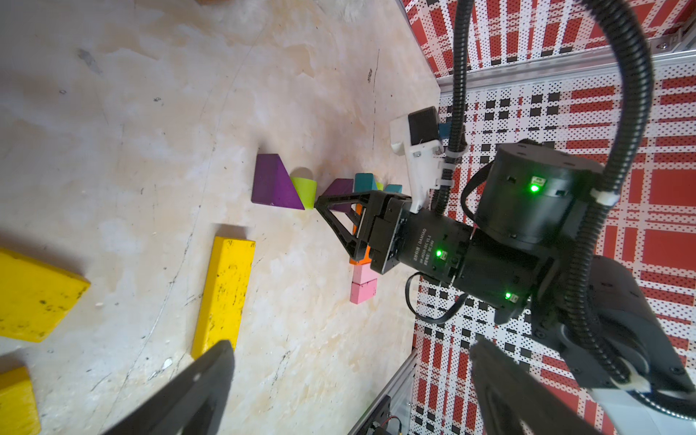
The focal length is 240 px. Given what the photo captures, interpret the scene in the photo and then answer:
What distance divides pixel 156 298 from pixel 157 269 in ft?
0.063

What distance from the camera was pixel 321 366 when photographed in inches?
13.24

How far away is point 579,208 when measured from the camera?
6.04 inches

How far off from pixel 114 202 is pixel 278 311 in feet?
0.552

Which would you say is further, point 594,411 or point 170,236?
point 594,411

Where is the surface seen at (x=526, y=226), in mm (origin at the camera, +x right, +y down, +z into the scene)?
(116, 7, 162)

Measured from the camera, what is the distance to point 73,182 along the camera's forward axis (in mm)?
130

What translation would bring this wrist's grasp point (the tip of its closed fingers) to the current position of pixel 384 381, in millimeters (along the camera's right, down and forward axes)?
(73, 294, 447)

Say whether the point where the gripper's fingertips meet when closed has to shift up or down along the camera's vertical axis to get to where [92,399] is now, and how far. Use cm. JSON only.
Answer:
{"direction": "down", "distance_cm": 5.2}

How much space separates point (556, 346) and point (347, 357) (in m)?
0.294

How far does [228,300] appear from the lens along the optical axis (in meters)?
0.197

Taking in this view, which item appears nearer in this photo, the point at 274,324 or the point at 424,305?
the point at 274,324

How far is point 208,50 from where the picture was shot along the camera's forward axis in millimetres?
178

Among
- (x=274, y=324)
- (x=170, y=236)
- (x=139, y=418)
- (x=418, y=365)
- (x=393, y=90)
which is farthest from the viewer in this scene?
(x=418, y=365)

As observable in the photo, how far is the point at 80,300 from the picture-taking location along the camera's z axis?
0.449ft

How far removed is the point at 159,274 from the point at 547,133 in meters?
0.769

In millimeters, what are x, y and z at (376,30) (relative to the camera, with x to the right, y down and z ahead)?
(37, -260, 368)

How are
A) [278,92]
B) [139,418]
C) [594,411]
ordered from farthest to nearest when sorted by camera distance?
[594,411] > [278,92] > [139,418]

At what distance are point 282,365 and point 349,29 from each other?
388 mm

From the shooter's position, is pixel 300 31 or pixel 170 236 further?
pixel 300 31

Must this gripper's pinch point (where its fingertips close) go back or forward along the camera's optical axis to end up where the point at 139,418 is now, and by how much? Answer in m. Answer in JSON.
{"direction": "back", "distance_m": 0.035}

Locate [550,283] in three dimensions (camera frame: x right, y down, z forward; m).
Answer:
(0.145, 0.047, 0.179)

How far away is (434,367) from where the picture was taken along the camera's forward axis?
0.704 metres

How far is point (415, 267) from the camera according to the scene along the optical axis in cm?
22.7

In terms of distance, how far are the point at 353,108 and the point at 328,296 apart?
0.243 metres

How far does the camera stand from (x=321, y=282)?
317mm

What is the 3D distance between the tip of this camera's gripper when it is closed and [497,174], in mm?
149
